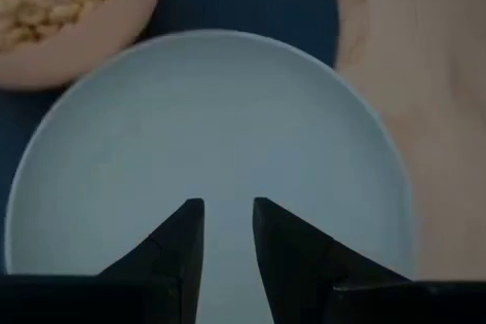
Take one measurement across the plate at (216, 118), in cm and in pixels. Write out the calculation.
Real size ≈ 21.6 cm
Edges: (43, 121), (415, 252)
Apparent size = sqrt((415 - 43)^2 + (252 - 121)^2) = 394 px
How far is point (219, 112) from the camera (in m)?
0.206
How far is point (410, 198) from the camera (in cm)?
18.3
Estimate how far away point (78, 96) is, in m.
0.194
